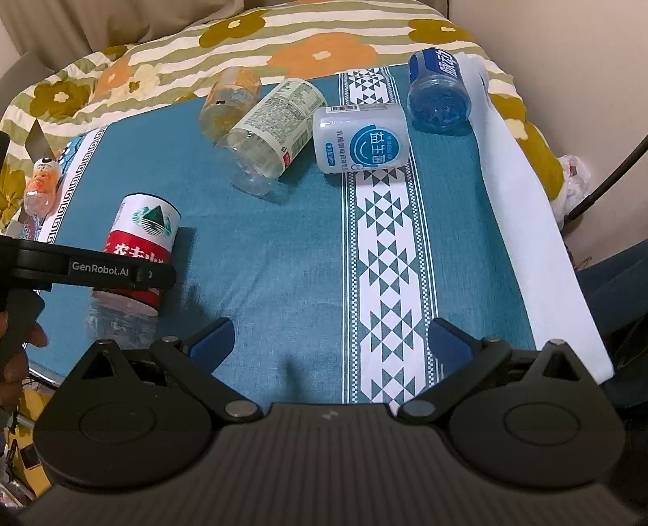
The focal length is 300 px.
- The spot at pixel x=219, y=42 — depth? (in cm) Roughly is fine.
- That's 76 cm.
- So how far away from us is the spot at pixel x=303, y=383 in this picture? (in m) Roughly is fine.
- Roughly 0.20 m from the viewpoint.
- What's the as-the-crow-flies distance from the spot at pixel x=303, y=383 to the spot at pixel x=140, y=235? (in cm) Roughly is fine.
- It comes to 16 cm.
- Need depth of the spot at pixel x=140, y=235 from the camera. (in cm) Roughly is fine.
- It's 20 cm away.
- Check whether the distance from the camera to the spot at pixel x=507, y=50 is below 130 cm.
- yes
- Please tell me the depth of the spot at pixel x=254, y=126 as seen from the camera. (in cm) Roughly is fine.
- Maybe 22 cm.
